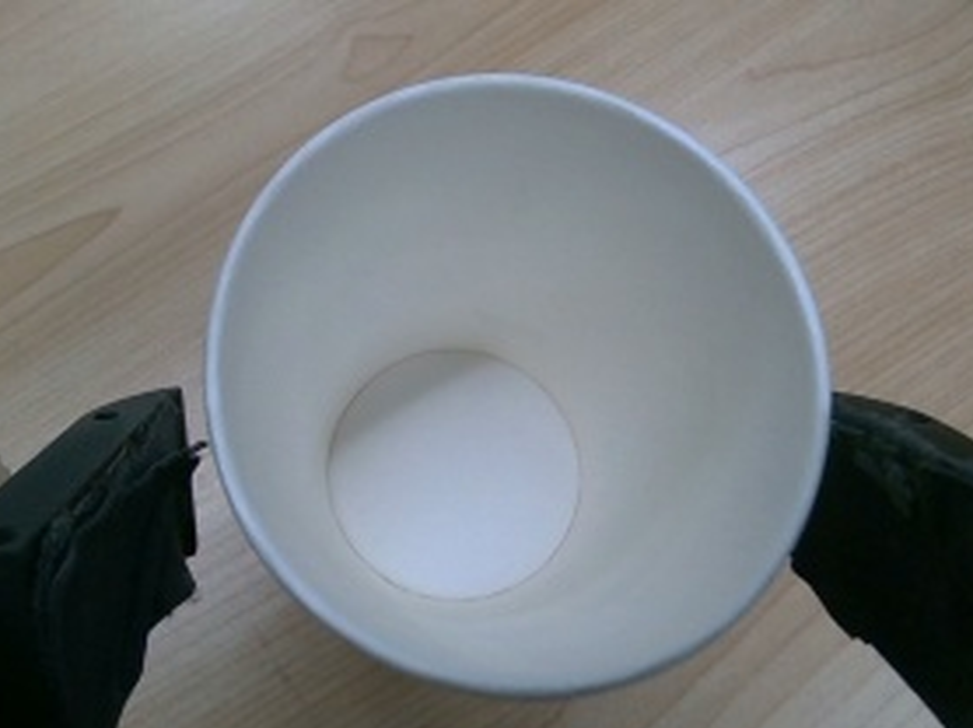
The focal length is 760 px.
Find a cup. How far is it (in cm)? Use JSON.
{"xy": [516, 358], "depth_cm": 16.1}
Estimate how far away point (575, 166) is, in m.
0.102
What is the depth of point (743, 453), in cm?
8.4
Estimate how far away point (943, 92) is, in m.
0.194
